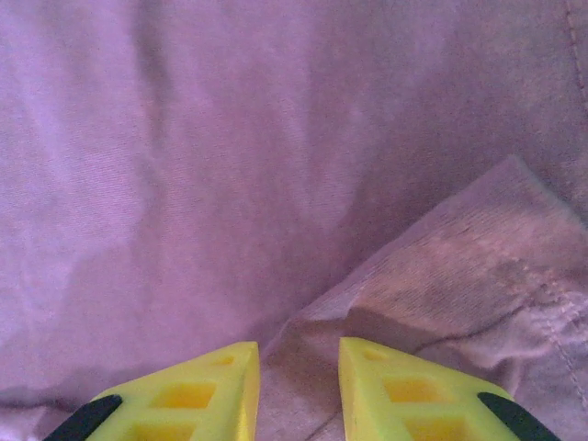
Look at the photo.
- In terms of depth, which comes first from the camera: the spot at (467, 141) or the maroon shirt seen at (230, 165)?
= spot at (467, 141)
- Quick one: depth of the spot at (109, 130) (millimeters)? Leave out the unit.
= 114
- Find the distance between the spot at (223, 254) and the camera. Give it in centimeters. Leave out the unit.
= 11.0
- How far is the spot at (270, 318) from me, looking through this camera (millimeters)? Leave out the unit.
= 109
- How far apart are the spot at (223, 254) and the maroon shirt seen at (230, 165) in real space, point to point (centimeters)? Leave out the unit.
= 2.7
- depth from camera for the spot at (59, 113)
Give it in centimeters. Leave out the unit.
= 12.0
